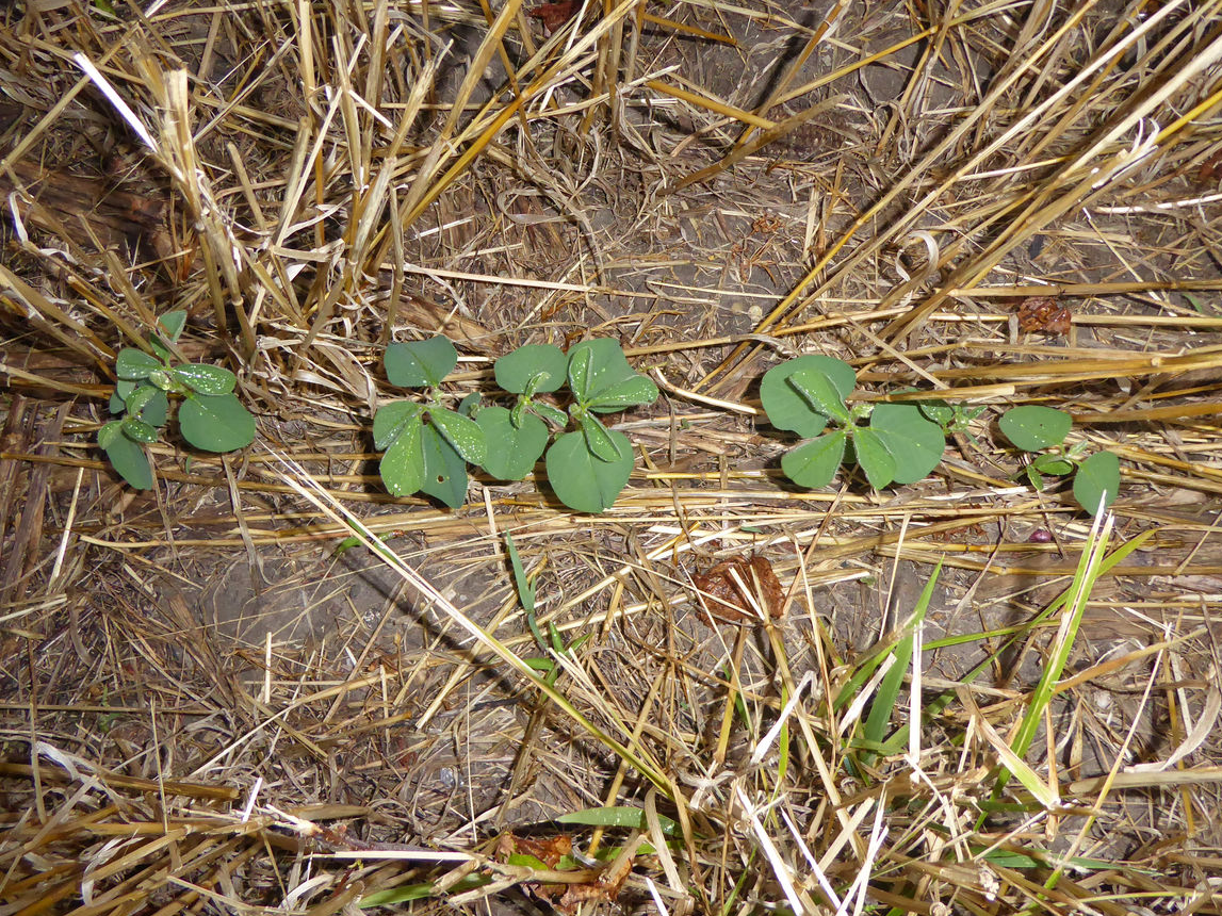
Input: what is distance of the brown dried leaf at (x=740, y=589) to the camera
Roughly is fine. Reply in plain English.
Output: 13 inches.
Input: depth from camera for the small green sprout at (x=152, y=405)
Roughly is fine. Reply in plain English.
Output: That's 13 inches.
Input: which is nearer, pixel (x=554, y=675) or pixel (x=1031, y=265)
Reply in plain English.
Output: I'd say pixel (x=554, y=675).
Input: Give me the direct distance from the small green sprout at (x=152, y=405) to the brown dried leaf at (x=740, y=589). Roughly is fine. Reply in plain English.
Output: Around 8 inches, point to point.
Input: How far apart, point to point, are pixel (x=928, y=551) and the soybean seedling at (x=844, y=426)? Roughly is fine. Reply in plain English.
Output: Looks like 2 inches.
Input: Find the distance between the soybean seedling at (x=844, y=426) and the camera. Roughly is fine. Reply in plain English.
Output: It's about 13 inches away.
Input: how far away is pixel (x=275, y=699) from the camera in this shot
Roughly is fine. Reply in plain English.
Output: 13 inches from the camera.
